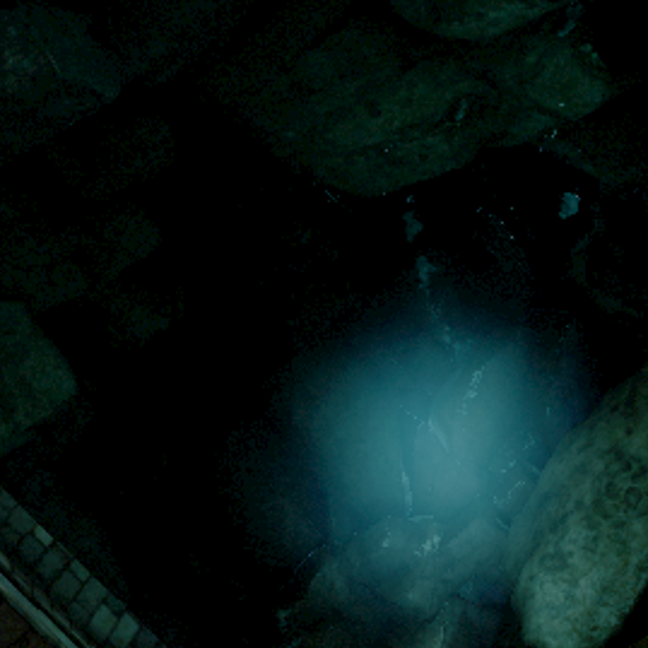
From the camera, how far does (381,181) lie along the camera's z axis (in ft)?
46.0

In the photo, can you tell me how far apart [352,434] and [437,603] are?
4.74 meters

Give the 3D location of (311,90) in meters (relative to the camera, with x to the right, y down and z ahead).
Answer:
(-0.17, -3.93, 12.86)

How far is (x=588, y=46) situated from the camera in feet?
33.4

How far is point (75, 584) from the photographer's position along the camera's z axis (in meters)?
11.7

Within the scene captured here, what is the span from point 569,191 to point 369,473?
11394mm

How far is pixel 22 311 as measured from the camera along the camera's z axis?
12.3 m

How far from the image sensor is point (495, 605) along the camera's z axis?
2202 cm

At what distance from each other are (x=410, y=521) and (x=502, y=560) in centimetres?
760

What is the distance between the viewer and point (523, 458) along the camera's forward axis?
74.7 feet

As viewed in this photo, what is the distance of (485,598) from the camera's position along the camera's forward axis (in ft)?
71.7

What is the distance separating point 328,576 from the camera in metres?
21.6

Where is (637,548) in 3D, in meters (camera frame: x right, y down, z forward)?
(5.04, 3.54, 12.42)

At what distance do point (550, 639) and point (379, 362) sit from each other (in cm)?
1178

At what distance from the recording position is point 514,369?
22827 mm

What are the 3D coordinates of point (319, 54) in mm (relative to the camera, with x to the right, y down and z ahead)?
(-69, -4408, 12375)
